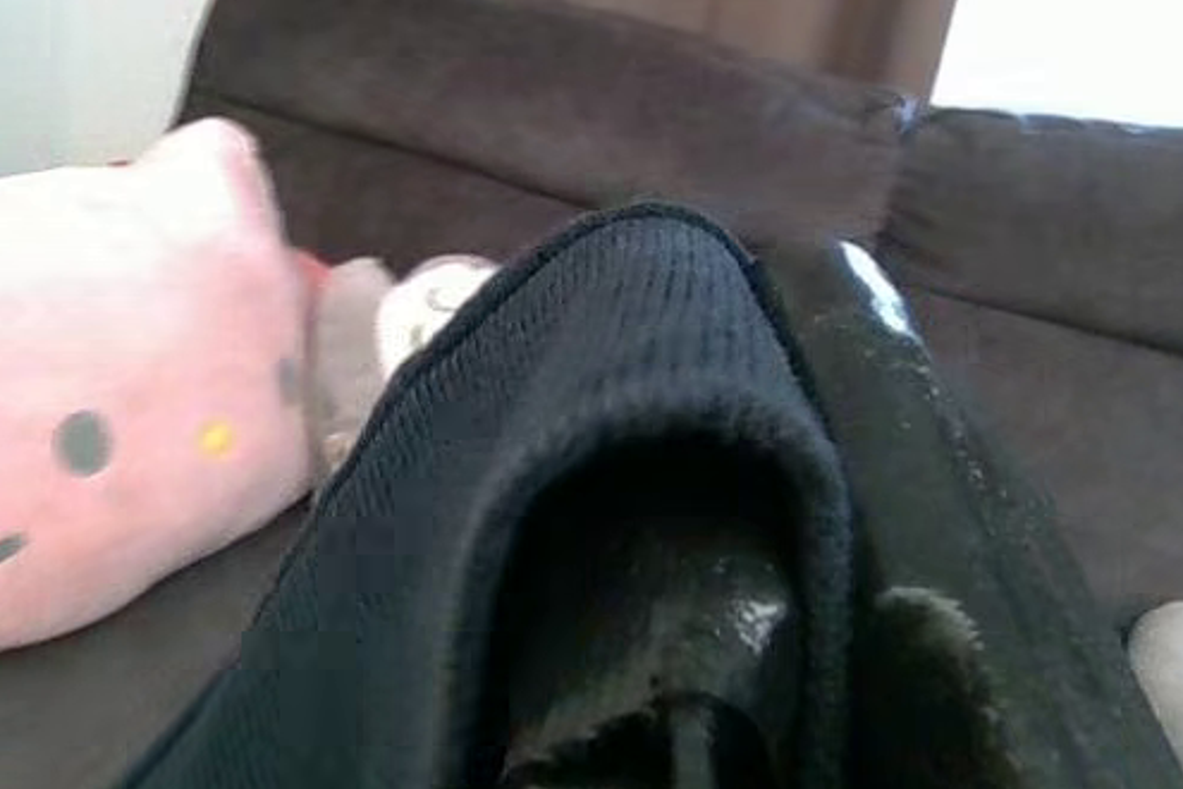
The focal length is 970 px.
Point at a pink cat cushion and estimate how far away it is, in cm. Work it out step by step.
Position in the image: (63, 350)
Edge pixels: (56, 170), (68, 629)
Apparent span = √((68 − 56)² + (629 − 170)²) = 459 px
Real span ≈ 32.5 cm
Distance = focal length × real span / apparent span = 970 × 32.5 / 459 = 68.7 cm
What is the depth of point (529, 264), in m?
0.093
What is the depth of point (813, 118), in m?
0.959
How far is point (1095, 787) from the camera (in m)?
0.062
